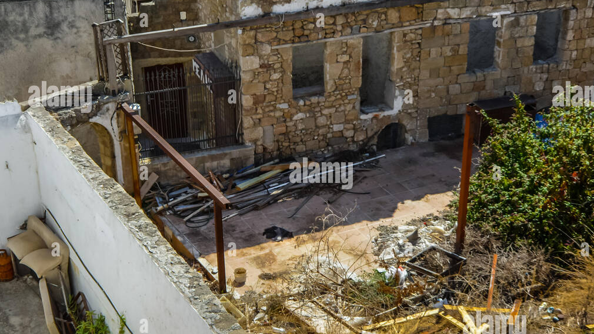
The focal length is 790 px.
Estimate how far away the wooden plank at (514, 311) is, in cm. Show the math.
Edge pixels: (519, 298), (510, 324)
True size ≈ 32.8 cm
Size in pixels = √((519 - 510)² + (324 - 298)²) = 28 px
Distance from the camera = focal length · true size / size in pixels = 790 · 32.8 / 28 = 925.4 cm
